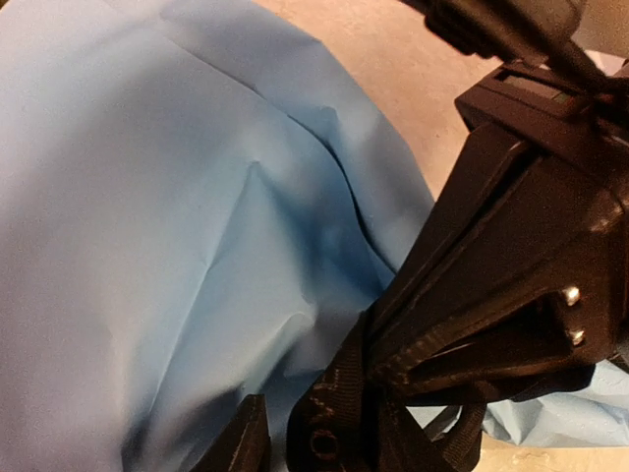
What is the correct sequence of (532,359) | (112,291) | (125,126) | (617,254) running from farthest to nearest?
(125,126)
(112,291)
(532,359)
(617,254)

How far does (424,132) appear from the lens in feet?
0.797

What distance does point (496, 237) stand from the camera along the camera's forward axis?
6.1cm

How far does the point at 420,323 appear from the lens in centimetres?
7.2

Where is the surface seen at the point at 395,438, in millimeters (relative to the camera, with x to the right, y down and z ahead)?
(18, 46, 69)

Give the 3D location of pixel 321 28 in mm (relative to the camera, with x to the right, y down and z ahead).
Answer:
(6, -201, 293)

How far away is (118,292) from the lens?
0.098 metres

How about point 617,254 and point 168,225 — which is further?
point 168,225

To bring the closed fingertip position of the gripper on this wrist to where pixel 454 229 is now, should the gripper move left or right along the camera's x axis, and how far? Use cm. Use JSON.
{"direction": "right", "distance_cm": 2.9}

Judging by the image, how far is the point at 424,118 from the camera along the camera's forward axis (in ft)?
0.824

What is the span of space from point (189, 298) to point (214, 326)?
1.4 centimetres

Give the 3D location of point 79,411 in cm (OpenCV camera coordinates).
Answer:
(-7.1, 5.3, 7.9)

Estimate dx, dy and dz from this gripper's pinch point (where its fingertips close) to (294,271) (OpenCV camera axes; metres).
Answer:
(-0.008, -0.039, 0.024)

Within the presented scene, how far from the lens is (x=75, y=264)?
95 mm

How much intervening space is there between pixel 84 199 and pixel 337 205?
0.318 feet

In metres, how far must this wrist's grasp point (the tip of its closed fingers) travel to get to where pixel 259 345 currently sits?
0.027

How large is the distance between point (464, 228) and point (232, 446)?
2.76 inches

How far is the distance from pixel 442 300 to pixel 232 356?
65 mm

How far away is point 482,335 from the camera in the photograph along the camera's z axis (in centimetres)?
8.1

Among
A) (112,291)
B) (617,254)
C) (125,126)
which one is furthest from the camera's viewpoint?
(125,126)

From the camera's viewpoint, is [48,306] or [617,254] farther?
[48,306]

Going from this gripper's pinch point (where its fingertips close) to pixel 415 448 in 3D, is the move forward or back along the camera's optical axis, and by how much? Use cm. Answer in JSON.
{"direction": "back", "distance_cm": 3.1}

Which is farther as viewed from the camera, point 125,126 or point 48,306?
point 125,126

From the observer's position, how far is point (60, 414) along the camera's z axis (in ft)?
0.247

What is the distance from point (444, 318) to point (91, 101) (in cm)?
14.8

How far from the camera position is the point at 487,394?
8.8 centimetres

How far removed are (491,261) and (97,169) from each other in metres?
0.128
